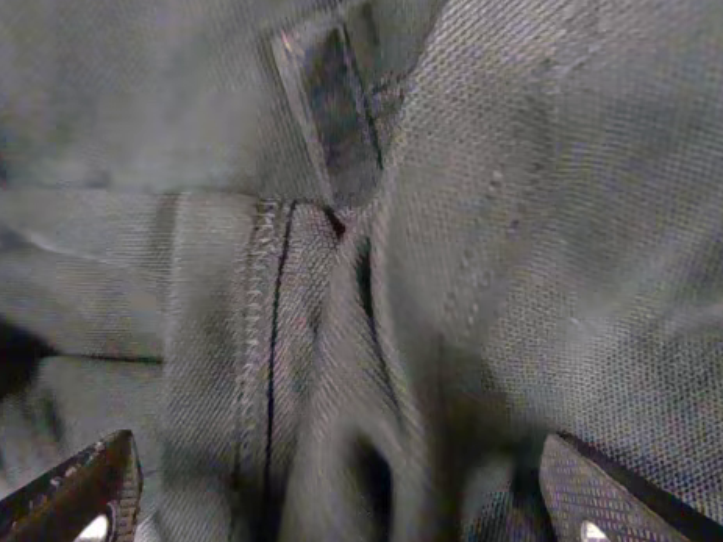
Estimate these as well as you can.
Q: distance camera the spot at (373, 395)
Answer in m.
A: Maybe 0.087 meters.
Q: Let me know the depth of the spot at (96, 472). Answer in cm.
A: About 7.6 centimeters.
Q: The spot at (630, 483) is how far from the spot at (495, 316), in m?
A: Roughly 0.033 meters.
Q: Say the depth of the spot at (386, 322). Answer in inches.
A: Around 3.4 inches.
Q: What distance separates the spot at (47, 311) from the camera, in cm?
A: 11.7 centimeters.
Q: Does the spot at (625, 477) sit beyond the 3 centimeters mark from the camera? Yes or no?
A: Yes
